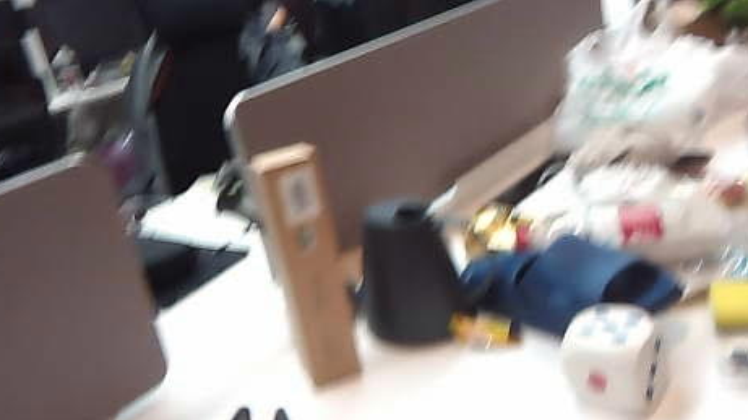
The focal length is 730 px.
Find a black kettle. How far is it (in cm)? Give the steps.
Pixel: (409, 271)
Edges: (417, 203), (417, 347)
Size in the image = 347 − 203 = 144 px
True size ≈ 18.5 cm
Distance from the camera = focal length × true size / size in the image = 730 × 18.5 / 144 = 93.8 cm
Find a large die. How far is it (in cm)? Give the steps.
Pixel: (612, 357)
Edges: (614, 304), (614, 415)
Size in the image = 415 − 304 = 111 px
True size ≈ 11.1 cm
Distance from the camera = focal length × true size / size in the image = 730 × 11.1 / 111 = 73.0 cm
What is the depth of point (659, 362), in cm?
73.9
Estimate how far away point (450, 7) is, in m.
1.569
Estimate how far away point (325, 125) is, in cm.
112.6
